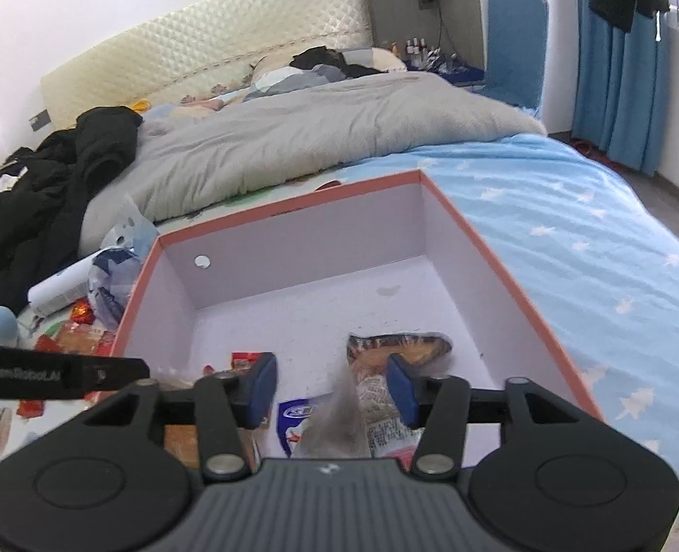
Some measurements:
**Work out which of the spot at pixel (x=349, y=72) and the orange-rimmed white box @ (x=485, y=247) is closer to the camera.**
the orange-rimmed white box @ (x=485, y=247)

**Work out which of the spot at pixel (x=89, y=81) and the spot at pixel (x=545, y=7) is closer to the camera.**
the spot at pixel (x=545, y=7)

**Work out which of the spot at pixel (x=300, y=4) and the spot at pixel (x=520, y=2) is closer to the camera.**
the spot at pixel (x=520, y=2)

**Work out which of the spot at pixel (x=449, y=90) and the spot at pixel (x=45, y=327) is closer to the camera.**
the spot at pixel (x=45, y=327)

